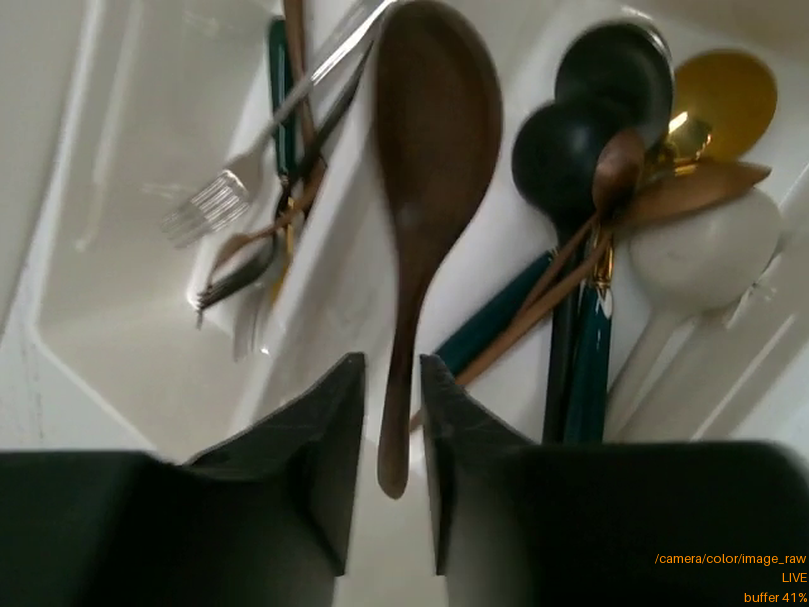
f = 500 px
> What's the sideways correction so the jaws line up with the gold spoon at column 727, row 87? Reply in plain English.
For the gold spoon at column 727, row 87: 0.124 m right.
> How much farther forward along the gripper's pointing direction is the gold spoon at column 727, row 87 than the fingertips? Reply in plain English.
Close to 0.095 m.
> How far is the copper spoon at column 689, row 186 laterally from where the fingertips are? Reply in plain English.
Approximately 0.097 m right.
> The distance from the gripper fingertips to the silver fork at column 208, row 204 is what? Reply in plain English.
roughly 0.182 m
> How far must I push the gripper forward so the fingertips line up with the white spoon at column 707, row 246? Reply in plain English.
Approx. 0.035 m.
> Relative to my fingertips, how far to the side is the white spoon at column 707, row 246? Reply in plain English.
Probably 0.104 m right.
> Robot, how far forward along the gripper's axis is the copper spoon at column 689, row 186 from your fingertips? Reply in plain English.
Close to 0.050 m.
